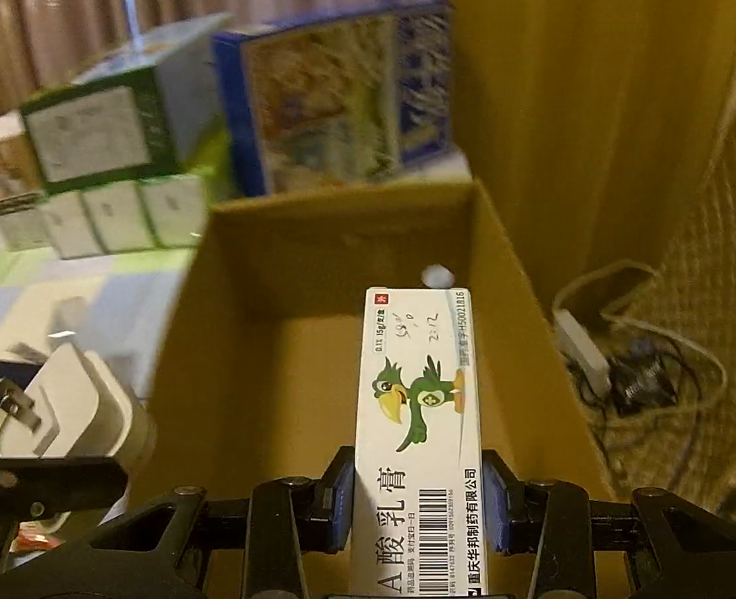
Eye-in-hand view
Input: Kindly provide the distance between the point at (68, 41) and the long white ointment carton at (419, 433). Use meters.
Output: 1.780 m.
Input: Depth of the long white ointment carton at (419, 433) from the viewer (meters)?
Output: 0.134 m.
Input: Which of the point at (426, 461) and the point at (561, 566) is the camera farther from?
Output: The point at (426, 461).
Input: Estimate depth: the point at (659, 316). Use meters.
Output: 0.765 m.
